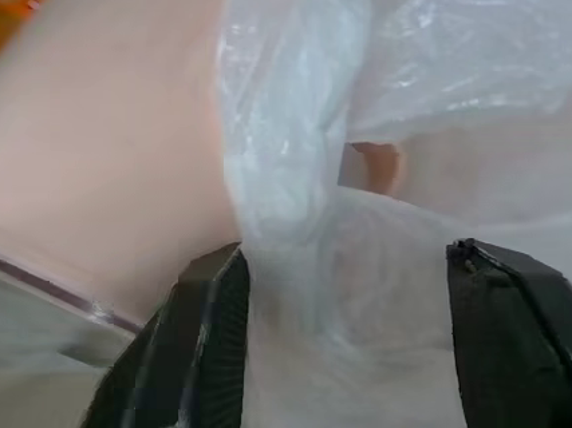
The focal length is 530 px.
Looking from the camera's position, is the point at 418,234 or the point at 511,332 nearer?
the point at 511,332

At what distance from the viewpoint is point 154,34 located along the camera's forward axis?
0.097 m

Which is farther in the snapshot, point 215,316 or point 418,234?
point 418,234

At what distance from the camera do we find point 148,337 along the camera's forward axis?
0.068 m

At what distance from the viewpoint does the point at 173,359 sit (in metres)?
0.064

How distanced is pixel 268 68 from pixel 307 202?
2.4cm

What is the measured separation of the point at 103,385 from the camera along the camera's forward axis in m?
0.065

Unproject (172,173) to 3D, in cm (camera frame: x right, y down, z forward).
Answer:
(-2.0, -0.7, 9.2)

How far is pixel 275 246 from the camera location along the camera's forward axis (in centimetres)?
8.9

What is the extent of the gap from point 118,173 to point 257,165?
25 millimetres

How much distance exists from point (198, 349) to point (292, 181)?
3.4 cm

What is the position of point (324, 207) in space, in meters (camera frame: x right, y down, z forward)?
(0.007, -0.001, 0.090)

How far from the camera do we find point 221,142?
0.299ft

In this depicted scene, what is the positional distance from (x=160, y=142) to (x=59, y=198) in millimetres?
19

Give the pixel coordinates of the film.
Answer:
[334, 298]

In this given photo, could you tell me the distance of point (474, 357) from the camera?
0.081 m

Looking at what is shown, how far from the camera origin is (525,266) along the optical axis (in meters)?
0.079
